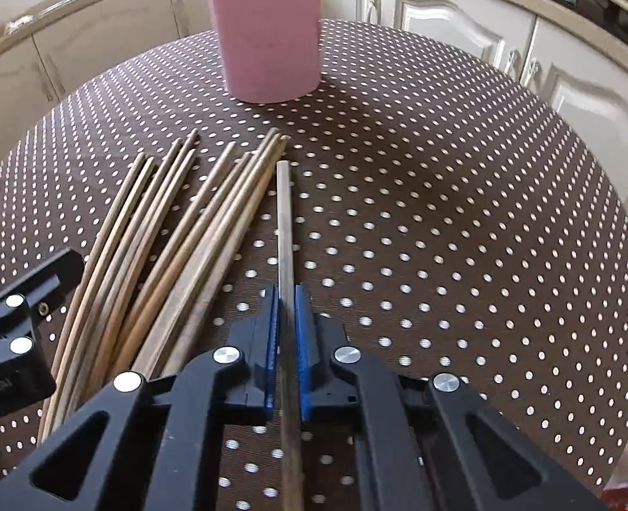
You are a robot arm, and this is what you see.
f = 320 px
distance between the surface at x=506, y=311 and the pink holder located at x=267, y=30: 21.6 cm
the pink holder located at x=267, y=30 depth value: 16.9 cm
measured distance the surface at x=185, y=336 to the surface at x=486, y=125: 24.7 cm
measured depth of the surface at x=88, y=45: 57.9 cm
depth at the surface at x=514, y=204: 16.5 cm
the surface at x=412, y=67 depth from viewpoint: 25.8 cm
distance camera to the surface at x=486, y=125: 20.8 cm
